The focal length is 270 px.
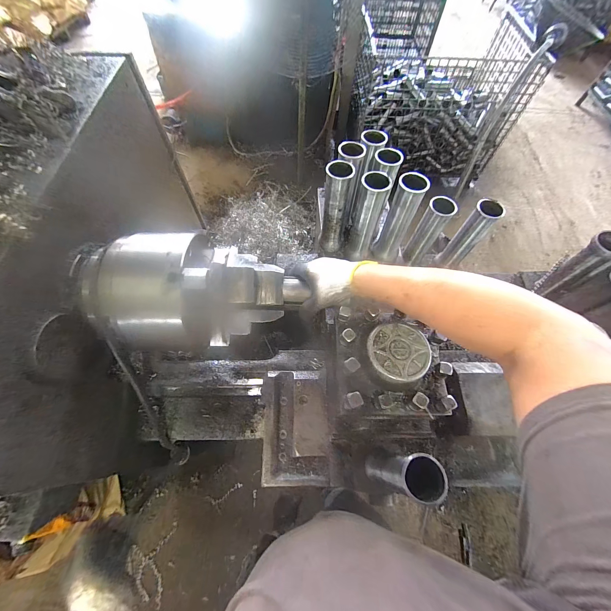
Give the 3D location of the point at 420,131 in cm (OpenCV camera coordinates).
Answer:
(72.1, -108.7, 168.9)

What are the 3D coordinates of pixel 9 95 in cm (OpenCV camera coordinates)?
(-46.4, -33.0, 42.4)

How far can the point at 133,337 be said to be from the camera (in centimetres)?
41.6

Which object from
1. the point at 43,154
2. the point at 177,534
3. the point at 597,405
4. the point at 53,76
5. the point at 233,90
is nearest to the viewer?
the point at 597,405

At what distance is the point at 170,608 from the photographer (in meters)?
1.01

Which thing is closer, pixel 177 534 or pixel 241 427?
pixel 241 427

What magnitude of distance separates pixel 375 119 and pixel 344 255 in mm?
1547

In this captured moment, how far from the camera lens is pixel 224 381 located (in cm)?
56.3

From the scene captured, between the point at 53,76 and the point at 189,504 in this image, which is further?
the point at 189,504

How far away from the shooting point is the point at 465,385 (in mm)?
455

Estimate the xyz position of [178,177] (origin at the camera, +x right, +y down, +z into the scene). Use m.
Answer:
(-0.367, -0.369, 0.777)

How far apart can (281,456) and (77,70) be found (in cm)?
82.7

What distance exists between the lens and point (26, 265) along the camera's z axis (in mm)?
343

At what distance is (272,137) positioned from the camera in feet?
6.85

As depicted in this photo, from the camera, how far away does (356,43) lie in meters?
1.62

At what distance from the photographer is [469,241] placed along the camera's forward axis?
580mm

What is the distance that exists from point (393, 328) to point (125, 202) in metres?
0.59

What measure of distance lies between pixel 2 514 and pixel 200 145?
7.915 feet

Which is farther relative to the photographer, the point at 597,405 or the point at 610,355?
the point at 610,355

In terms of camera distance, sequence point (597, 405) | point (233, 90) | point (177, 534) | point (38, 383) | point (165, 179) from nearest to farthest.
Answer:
1. point (597, 405)
2. point (38, 383)
3. point (165, 179)
4. point (177, 534)
5. point (233, 90)

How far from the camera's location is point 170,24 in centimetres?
169.7

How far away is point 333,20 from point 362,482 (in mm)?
2208

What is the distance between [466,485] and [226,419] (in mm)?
482
